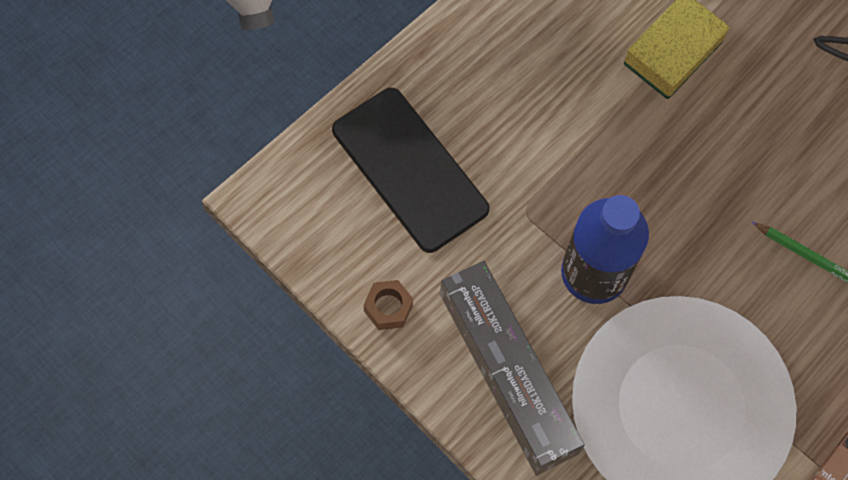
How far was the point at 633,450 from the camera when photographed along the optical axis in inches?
50.43

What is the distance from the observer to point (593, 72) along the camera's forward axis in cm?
141.5

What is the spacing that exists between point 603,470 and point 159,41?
1.317 m

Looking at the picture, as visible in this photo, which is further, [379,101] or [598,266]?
[379,101]

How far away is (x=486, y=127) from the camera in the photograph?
1.391m

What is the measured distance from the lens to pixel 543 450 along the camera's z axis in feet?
4.087

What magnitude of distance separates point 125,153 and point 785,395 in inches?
50.14

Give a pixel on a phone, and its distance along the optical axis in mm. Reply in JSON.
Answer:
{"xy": [410, 170], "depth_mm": 1365}

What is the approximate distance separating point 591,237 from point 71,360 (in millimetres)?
1147

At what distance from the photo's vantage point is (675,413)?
4.250 ft

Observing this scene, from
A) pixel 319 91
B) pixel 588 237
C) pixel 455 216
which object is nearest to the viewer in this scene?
pixel 588 237

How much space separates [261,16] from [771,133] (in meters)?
0.490

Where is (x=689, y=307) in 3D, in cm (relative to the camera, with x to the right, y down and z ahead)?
(23.7, 6.0, 132.0)

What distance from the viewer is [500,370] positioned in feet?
4.161

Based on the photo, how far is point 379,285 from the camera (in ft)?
4.306

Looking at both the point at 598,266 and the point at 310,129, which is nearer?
the point at 598,266

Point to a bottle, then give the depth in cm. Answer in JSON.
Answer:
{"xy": [604, 249], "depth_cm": 122.5}

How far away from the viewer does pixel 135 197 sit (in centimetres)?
224.5

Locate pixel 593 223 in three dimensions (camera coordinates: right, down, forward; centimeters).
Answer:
(14.0, -1.4, 122.6)
